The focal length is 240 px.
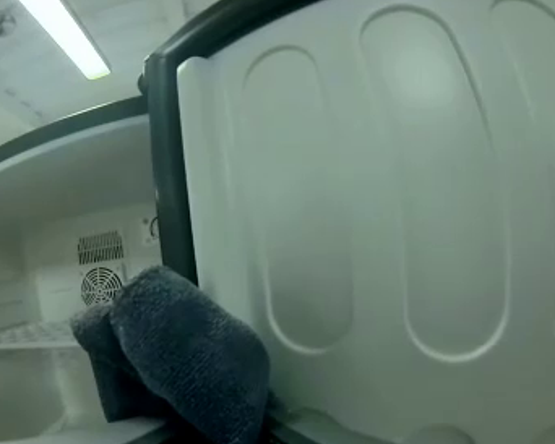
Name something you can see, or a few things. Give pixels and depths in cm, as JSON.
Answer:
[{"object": "cloth", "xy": [193, 367], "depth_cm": 7.0}]

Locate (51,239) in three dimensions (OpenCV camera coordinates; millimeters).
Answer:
(-404, 6, 334)

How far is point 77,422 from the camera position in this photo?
0.850 ft

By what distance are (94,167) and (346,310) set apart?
28.1 centimetres

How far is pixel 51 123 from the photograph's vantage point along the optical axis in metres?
0.175

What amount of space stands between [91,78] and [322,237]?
2.146 metres

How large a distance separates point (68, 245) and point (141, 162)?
251mm

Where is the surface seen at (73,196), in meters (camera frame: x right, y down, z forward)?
(-0.279, -0.052, 0.280)

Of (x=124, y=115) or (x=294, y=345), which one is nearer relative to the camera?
(x=294, y=345)

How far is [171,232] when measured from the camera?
0.127 metres

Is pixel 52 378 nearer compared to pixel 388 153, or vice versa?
pixel 388 153

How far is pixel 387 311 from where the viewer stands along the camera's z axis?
3.65 inches

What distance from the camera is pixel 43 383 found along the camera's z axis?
0.261m

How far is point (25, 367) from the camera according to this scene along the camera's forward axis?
9.33 inches

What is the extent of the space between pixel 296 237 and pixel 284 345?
2.04 inches

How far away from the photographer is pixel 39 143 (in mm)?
171

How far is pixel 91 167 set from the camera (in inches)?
9.01
